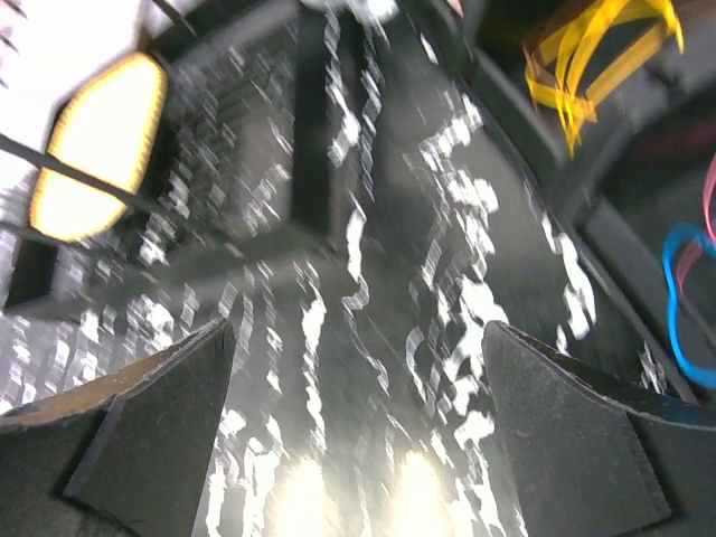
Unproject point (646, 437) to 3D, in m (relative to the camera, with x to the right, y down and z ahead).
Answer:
(0.042, 0.024, 0.064)

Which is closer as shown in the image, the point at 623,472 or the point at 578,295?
the point at 623,472

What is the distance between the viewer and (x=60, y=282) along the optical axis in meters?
0.52

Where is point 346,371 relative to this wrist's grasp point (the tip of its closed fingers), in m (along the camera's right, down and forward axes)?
(-0.009, 0.047, 0.144)

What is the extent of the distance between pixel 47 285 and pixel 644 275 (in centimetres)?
58.7

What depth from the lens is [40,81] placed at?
0.56 meters

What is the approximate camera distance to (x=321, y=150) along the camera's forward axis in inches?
12.44

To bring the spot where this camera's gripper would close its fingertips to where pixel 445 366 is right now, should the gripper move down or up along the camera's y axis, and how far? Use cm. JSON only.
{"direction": "down", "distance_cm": 3.6}

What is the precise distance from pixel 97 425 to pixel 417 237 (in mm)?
241

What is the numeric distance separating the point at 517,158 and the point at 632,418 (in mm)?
195

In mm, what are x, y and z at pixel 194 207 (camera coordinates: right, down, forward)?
(-171, -67, 443)

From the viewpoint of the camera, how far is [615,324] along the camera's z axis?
0.717 ft

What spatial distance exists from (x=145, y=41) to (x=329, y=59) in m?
0.23

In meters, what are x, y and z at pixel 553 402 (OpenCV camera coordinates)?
(0.042, 0.028, 0.095)

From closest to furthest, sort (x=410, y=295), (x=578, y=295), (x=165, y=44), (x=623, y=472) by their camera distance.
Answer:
(x=623, y=472) → (x=578, y=295) → (x=410, y=295) → (x=165, y=44)

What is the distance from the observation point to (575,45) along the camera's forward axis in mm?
266

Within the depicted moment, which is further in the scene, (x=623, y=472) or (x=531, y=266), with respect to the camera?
(x=531, y=266)

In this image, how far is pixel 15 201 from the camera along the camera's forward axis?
66.1cm

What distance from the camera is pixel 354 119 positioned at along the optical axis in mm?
357

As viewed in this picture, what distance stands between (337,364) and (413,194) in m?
0.13

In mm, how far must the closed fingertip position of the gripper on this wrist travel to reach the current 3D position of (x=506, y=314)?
130

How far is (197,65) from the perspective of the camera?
50.8 centimetres

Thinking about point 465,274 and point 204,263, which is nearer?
point 465,274

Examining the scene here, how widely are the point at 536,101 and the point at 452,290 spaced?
0.12m

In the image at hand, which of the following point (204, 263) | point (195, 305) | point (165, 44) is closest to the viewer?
point (204, 263)

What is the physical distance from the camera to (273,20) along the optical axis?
0.45m

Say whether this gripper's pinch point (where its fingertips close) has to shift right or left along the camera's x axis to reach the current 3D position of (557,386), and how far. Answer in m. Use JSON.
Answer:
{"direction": "right", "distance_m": 0.043}
